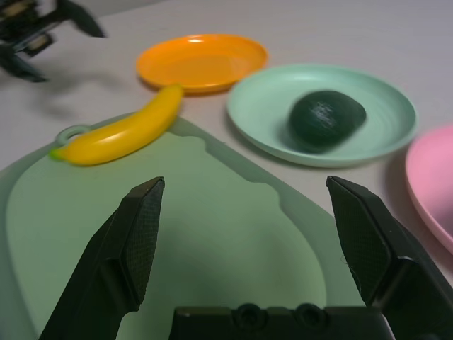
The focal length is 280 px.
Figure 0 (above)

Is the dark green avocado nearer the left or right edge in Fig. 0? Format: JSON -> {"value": "right"}
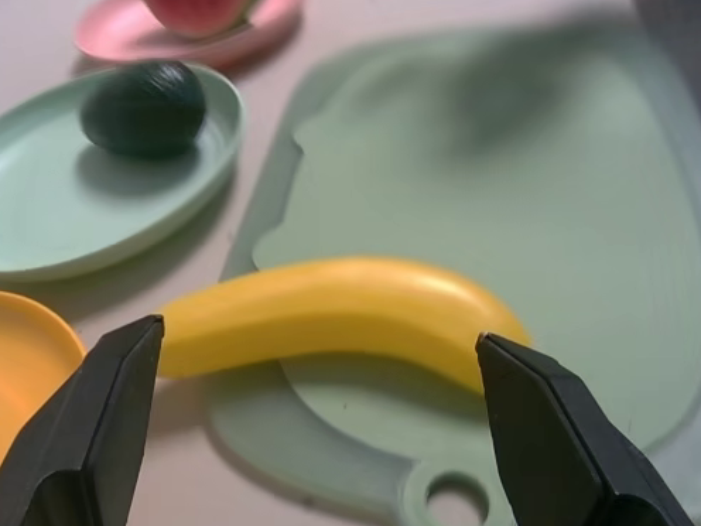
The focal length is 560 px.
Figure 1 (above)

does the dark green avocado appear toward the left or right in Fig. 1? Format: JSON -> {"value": "left"}
